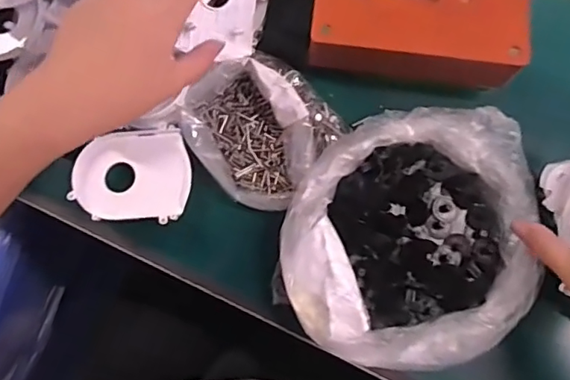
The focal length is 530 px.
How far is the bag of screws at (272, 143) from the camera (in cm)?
40.9
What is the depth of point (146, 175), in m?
0.396
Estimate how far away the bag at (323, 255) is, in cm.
38.4
